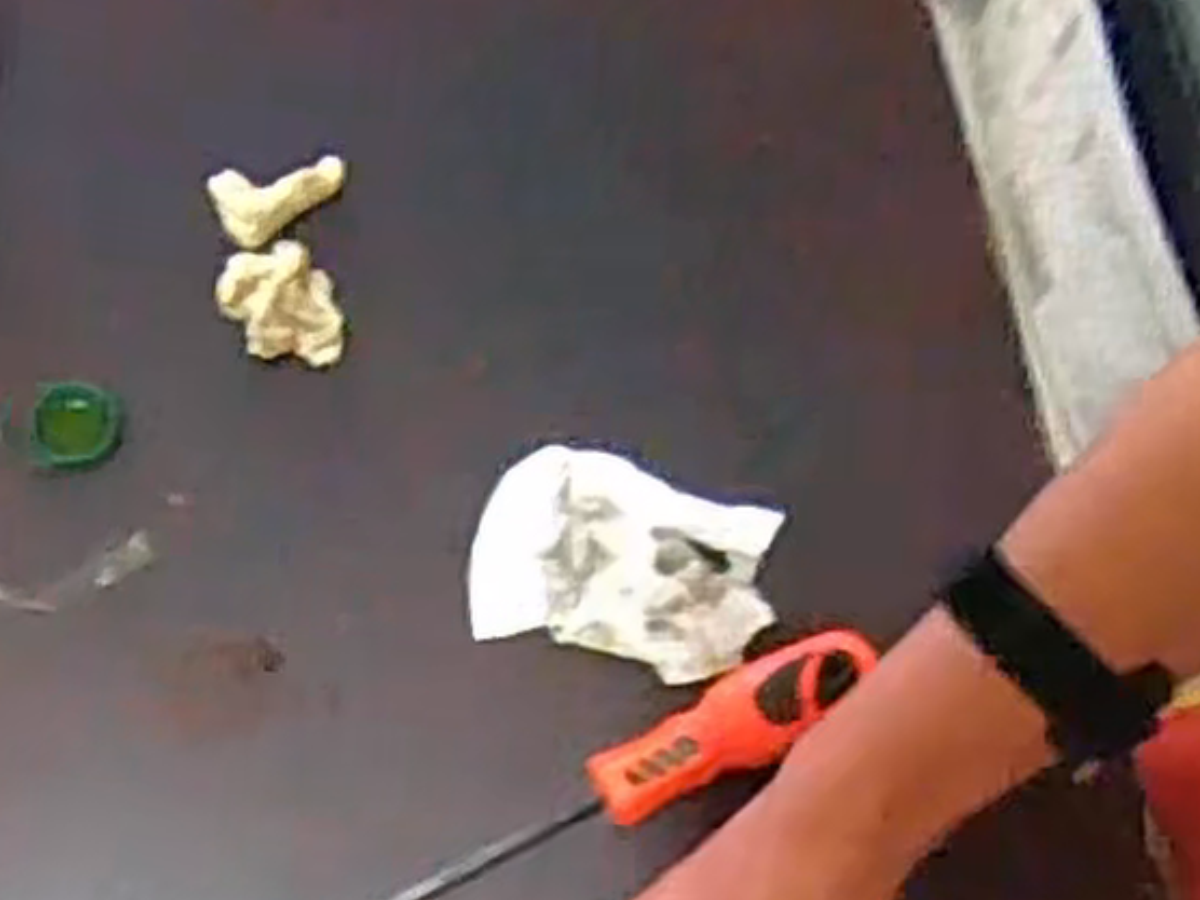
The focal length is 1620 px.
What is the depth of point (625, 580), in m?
0.566
